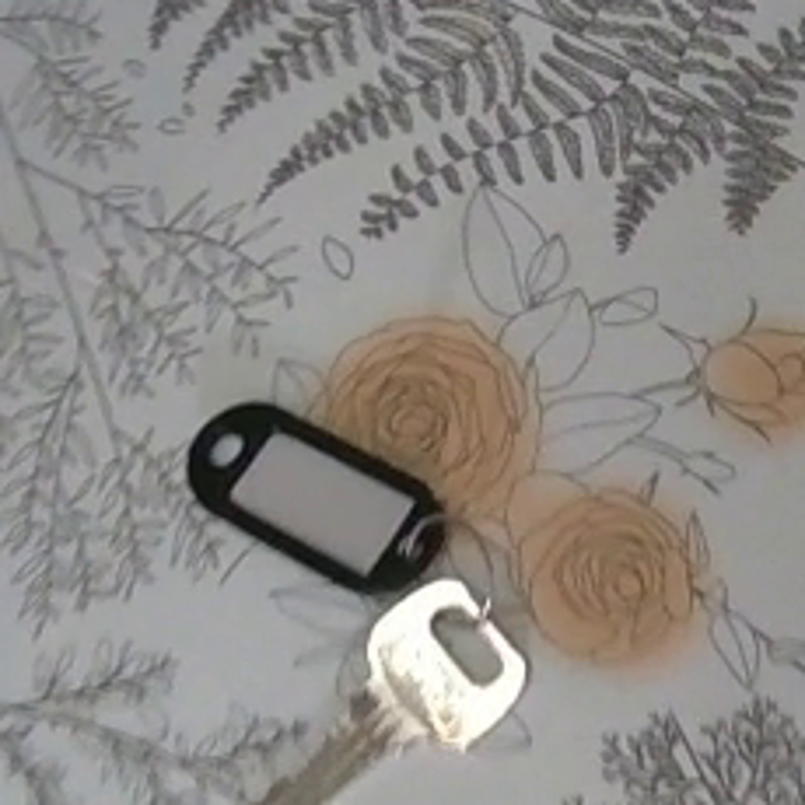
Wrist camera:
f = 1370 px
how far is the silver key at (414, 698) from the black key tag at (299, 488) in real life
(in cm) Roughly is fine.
4 cm
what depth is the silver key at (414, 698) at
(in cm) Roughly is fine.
22 cm
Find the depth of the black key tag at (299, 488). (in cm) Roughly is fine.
23 cm
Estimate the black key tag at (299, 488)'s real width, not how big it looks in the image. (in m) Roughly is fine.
0.02 m
